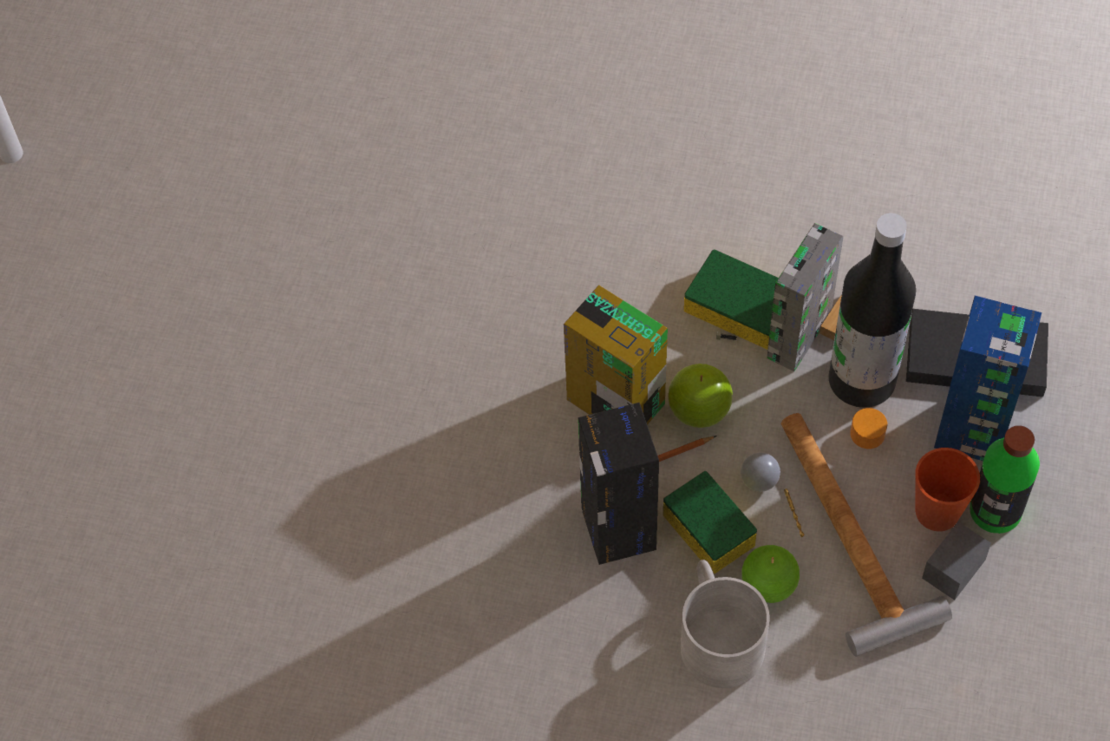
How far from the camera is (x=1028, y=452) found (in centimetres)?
212.9

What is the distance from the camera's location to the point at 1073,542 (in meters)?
2.245

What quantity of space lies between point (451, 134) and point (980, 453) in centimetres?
75.0

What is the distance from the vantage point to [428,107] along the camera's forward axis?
8.438 feet

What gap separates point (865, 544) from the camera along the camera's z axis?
2.224 metres

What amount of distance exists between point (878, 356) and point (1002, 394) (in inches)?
5.62

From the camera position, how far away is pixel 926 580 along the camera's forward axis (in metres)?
2.226

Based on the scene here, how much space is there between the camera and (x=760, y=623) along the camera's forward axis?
2.175m

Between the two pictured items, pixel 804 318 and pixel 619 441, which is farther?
pixel 804 318

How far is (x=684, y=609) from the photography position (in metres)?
2.129

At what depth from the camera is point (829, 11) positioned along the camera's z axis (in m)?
2.632

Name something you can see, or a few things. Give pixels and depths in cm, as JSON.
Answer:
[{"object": "box", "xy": [987, 376], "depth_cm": 215.4}, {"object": "bottle", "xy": [873, 320], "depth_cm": 218.3}]

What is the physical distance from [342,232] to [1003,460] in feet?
2.711

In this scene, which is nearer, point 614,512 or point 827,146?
point 614,512

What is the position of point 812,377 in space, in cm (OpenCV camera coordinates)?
(29.1, 0.7, 236.0)

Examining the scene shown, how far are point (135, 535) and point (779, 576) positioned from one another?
2.293 feet

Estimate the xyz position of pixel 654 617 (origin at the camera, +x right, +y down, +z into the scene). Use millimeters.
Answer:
(105, 261, 2214)

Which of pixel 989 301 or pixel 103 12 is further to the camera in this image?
pixel 103 12
